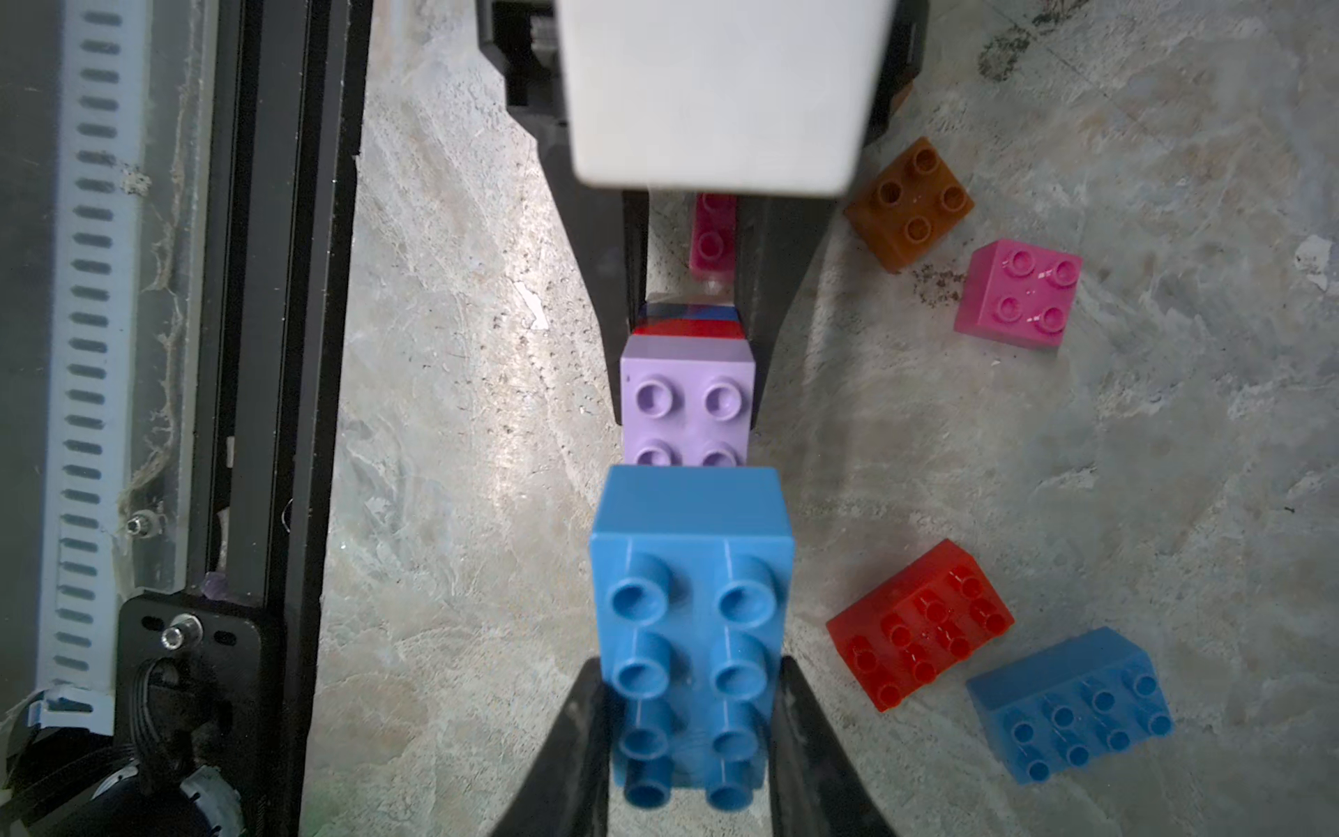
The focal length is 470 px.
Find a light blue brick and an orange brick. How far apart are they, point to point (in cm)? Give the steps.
Light blue brick: pixel (690, 536), depth: about 7.6 cm
Orange brick: pixel (909, 207), depth: about 17.4 cm
Gap in the image plane: about 12.1 cm
Depth gap = 17.4 - 7.6 = 9.8 cm
Total distance = sqrt(gap in the image plane^2 + depth gap^2) = sqrt(12.1^2 + 9.8^2) = 15.6 cm
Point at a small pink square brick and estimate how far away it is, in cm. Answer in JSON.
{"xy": [1020, 286], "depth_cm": 17.3}
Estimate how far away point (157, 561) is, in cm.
21.4
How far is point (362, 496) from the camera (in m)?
0.221
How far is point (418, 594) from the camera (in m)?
0.224
